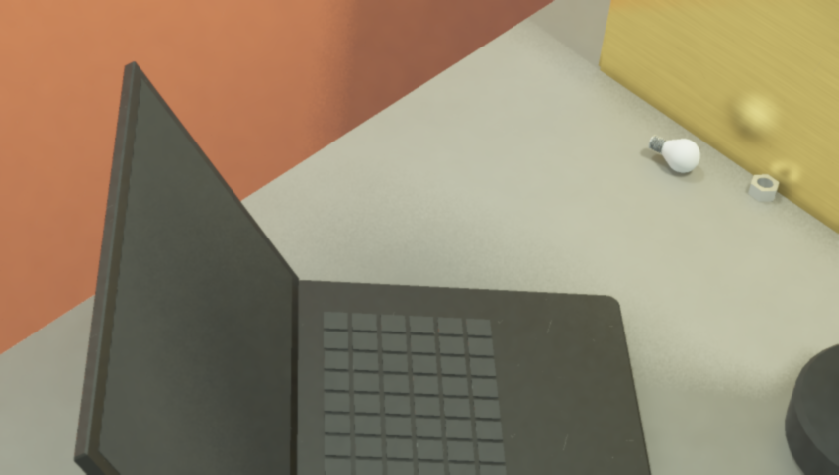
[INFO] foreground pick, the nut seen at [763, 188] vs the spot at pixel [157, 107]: The spot at pixel [157, 107]
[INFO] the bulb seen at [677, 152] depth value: 143 cm
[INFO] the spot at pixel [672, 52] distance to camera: 147 cm
